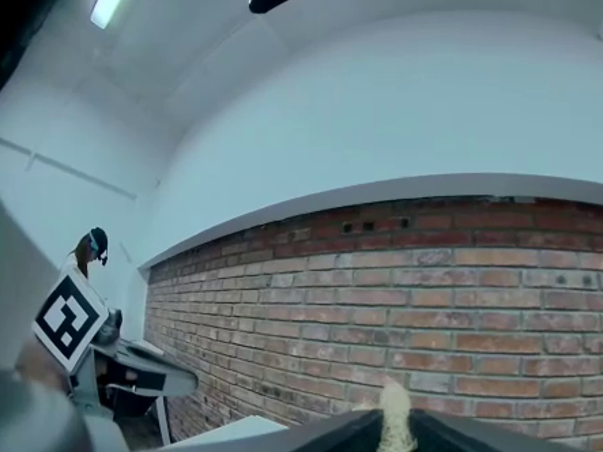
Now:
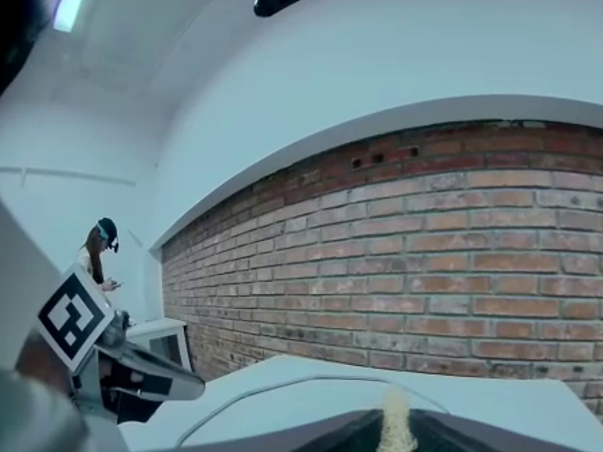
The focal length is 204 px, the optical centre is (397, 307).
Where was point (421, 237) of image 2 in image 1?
[405, 312]
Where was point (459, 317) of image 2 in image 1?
[439, 396]
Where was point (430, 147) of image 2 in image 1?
[421, 220]
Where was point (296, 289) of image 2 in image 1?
[276, 346]
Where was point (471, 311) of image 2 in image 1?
[452, 390]
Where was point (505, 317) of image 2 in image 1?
[486, 397]
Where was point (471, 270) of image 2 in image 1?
[453, 349]
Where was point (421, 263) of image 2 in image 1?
[403, 338]
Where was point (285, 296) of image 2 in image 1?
[264, 351]
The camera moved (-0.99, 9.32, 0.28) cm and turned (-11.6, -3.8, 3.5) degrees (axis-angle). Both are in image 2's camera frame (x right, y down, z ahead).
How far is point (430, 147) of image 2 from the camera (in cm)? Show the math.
Match in image 1: (421, 220)
Lens distortion: too large to triangulate
Estimated depth ≈ 51.5 cm
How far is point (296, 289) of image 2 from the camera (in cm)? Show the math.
Match in image 1: (276, 346)
Lens distortion: too large to triangulate
Estimated depth ≈ 71.0 cm
